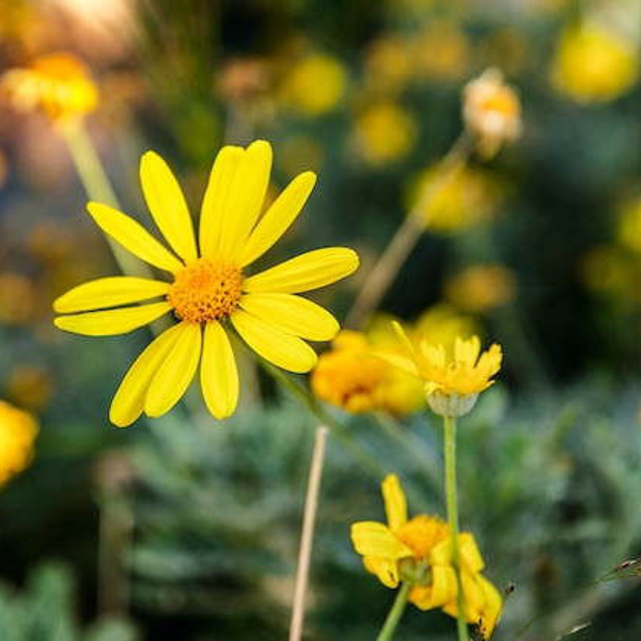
[INFO] range delta point (526, 498) minus point (106, 323) (millimetres): 93
[INFO] the yellow petal at (245, 199) distance from viewpoint (millimetres): 232
[INFO] the flower disc florets at (206, 291) depth value (millimetres): 233
[INFO] range the yellow petal at (245, 199) to the flower disc florets at (206, 291) (millimetres): 15
[INFO] camera range to point (451, 397) (millimetres): 225
[INFO] depth at point (214, 305) (millimetres): 234
